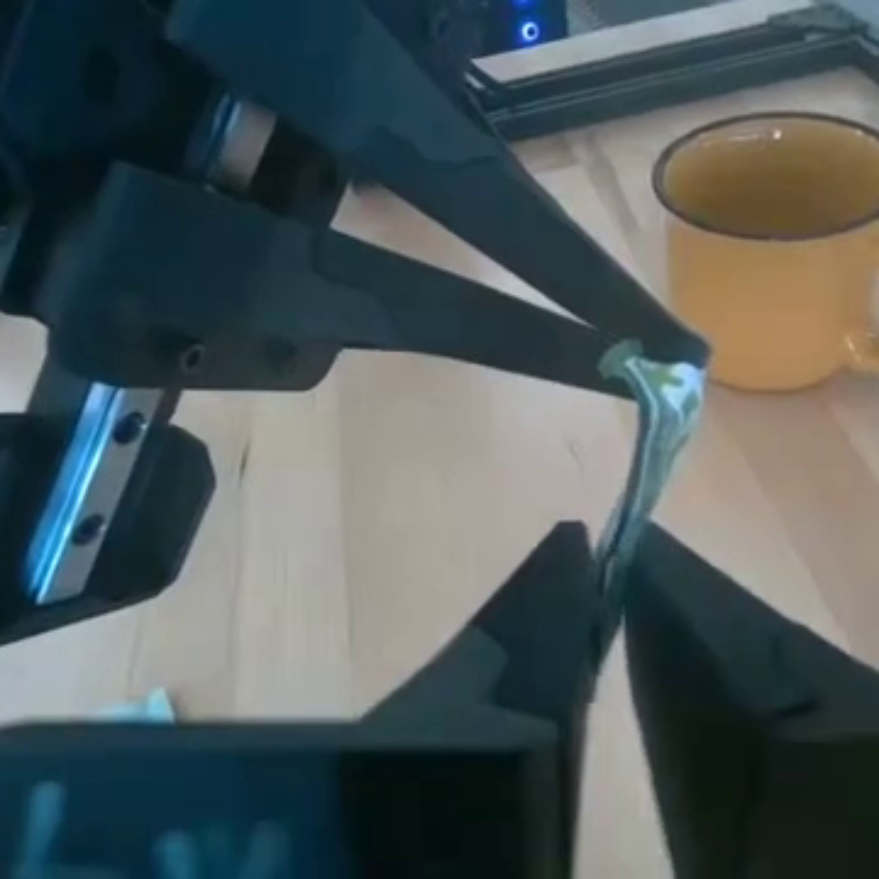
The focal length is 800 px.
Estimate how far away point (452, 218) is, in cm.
10.4
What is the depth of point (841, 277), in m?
0.34
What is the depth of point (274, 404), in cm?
43.9
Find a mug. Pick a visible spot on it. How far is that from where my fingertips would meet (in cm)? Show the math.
Where the fingertips would meet: at (611, 574), depth ≈ 10.9 cm
Mug: at (777, 184), depth ≈ 38.6 cm
Forward = object depth - fingertip depth = 38.6 - 10.9 = 27.7 cm
Right of the fingertips ≈ 10.8 cm
Down from the fingertips ≈ -14.3 cm
Distance = √(forward² + right² + down²) = √(27.7² + 10.8² + (-14.3)²) = 33.0 cm
